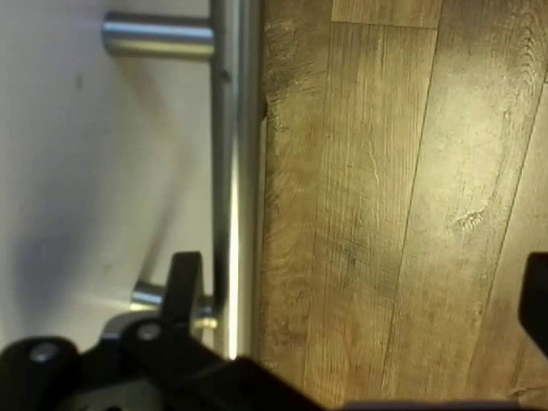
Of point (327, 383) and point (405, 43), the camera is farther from point (327, 383).
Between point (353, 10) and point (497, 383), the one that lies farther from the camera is point (497, 383).
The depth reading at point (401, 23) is 87.0 centimetres.
